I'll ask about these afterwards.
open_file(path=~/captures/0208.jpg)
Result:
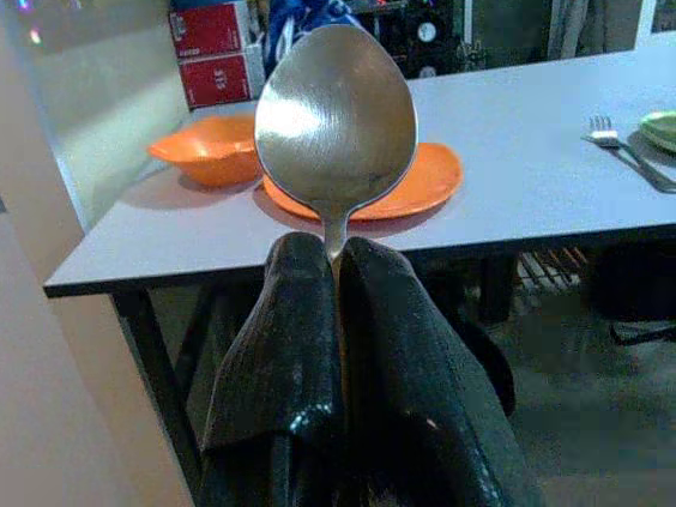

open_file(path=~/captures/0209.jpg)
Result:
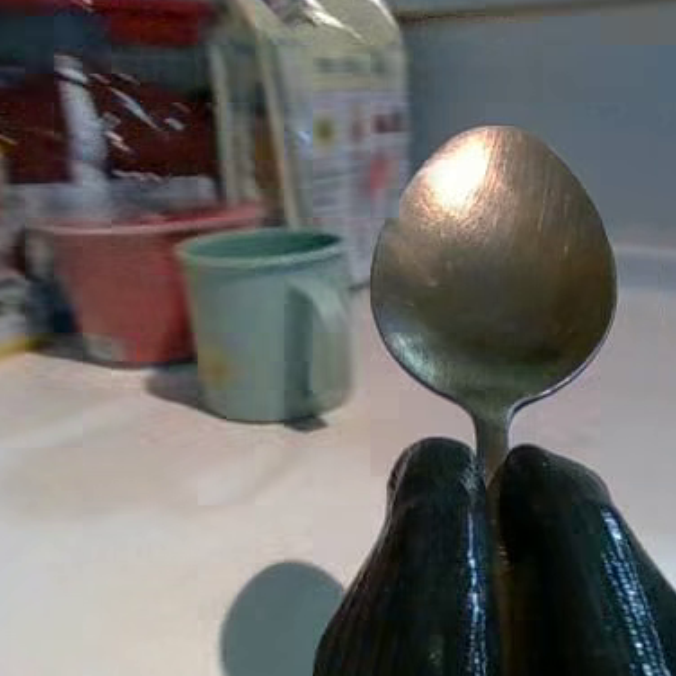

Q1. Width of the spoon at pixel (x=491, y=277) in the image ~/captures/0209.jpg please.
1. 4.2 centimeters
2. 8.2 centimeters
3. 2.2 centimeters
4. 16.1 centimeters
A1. 1

